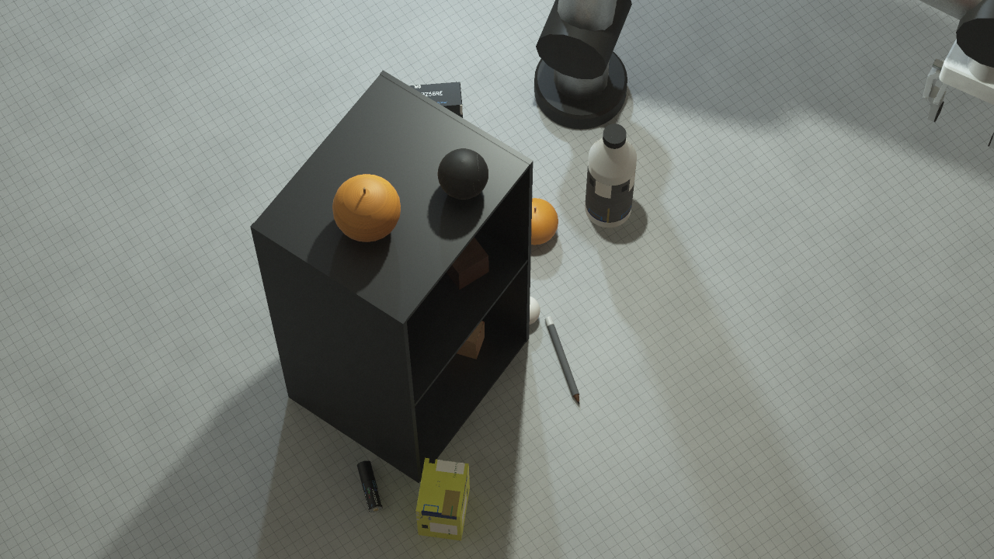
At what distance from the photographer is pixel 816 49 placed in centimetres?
307.5

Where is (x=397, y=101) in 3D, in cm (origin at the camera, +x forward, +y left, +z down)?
(248.5, 11.4, -20.4)

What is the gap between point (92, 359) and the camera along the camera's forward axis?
9.391 ft

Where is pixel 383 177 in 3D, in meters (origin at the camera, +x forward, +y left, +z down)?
(2.440, 0.128, -0.115)

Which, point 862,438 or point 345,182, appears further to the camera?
point 862,438

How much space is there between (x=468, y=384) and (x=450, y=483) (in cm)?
18.9

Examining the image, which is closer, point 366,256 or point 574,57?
point 366,256

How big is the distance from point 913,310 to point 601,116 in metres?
0.501

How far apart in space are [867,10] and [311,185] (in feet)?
3.396

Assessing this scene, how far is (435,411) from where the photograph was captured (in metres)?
2.820

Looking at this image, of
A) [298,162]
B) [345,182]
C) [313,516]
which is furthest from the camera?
[298,162]

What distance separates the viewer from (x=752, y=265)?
9.584ft

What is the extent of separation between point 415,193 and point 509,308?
422 millimetres

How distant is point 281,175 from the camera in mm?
2986

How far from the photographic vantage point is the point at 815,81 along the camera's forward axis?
305.1cm

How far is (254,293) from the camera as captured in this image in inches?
114.38

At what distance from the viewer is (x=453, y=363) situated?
2851mm
